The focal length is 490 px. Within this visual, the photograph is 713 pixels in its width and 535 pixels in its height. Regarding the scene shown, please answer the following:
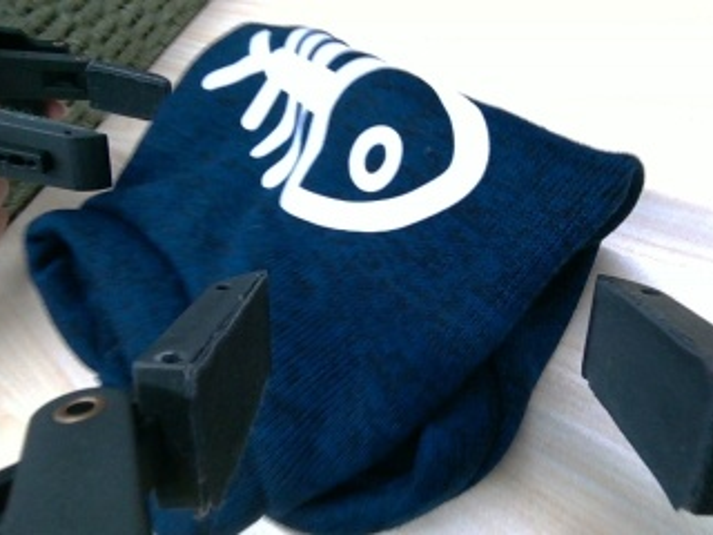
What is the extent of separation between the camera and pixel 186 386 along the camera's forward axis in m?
0.064

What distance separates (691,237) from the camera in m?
0.146

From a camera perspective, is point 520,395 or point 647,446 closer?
point 647,446

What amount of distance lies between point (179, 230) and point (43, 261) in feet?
0.218

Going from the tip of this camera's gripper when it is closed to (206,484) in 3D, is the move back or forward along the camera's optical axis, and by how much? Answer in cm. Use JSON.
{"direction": "back", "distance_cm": 4.4}

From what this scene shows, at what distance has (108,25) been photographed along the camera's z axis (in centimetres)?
33.3

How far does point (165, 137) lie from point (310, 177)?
0.092m

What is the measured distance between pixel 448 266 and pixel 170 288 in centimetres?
9.7

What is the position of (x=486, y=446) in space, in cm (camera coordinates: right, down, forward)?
(3.5, 4.9, 12.9)

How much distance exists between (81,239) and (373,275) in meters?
0.116

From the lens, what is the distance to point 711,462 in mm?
63

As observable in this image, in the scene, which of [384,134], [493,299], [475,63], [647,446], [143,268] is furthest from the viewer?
[475,63]

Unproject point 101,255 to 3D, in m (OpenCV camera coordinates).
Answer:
(-0.092, -0.004, 0.179)

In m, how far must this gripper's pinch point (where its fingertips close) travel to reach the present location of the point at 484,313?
0.021

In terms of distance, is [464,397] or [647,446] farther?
[464,397]

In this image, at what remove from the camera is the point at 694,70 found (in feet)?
0.562

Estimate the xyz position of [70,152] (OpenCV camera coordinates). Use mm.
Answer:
(-103, -41, 179)

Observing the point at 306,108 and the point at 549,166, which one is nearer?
the point at 549,166

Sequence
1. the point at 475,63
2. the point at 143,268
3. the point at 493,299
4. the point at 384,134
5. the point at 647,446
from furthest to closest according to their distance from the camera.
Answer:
the point at 475,63, the point at 143,268, the point at 384,134, the point at 493,299, the point at 647,446

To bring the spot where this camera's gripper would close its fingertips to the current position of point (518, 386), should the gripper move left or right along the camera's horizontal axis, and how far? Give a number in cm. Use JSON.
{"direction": "right", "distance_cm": 3.1}

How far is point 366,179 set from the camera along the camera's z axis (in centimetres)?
14.9

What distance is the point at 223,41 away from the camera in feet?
0.745

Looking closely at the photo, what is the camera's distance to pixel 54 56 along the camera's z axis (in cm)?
24.2

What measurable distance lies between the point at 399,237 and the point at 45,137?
13.4 cm

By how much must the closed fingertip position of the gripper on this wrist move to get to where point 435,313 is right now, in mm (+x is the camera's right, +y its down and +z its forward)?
(6, 5, 14)

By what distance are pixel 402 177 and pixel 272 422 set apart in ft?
0.252

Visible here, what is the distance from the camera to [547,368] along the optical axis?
148 mm
